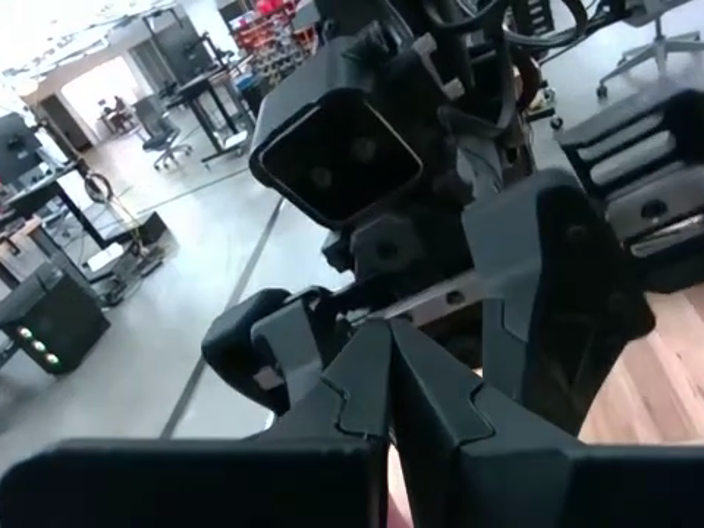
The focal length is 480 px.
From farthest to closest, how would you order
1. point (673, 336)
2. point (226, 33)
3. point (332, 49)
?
point (226, 33), point (673, 336), point (332, 49)

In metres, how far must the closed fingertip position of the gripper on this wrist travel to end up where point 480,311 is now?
0.069

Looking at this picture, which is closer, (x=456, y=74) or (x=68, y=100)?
(x=456, y=74)

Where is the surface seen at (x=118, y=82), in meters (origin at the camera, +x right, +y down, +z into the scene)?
(-2.452, -1.897, 4.927)

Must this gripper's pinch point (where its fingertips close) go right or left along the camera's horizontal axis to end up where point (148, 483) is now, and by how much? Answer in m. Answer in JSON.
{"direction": "left", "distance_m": 0.024}

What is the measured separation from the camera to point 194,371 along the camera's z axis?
2415mm

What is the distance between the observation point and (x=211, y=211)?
4.255 meters

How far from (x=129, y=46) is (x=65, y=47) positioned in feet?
1.955

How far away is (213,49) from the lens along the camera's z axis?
509.7cm

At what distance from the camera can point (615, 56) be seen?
10.098 ft

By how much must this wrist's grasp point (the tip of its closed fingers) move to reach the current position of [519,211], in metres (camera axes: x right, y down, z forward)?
(0.035, -0.034, 0.015)

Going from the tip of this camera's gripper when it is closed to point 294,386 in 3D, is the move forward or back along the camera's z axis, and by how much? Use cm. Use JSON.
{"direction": "forward", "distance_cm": 5.3}

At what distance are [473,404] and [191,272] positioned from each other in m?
3.538

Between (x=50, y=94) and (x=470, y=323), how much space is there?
5592 mm

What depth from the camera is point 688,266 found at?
0.472 feet

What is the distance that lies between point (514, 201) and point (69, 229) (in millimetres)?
4448

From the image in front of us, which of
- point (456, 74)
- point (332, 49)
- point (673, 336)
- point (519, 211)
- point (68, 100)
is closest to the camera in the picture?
point (519, 211)

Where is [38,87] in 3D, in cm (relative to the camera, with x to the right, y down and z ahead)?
(-300.7, -169.6, 449.0)

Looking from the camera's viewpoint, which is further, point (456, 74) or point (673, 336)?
point (673, 336)

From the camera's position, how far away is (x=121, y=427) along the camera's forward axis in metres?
2.302

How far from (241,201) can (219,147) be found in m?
1.447

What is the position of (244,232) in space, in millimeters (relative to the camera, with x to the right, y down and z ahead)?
(-813, -236, 3577)

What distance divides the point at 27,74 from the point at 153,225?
1976mm

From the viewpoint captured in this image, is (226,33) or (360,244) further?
(226,33)

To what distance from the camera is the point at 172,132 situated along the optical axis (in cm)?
552.4

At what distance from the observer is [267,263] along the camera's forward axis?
9.907 feet

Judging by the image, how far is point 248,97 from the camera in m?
5.272
